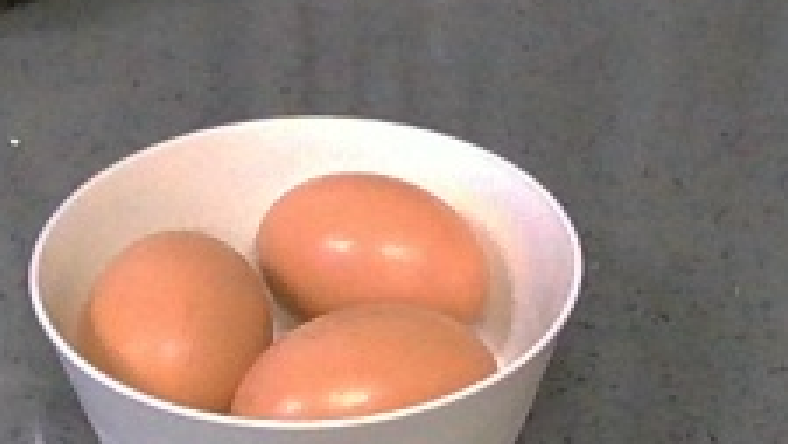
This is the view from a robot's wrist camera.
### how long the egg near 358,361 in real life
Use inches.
2.0

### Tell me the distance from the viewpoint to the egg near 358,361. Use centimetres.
27.9

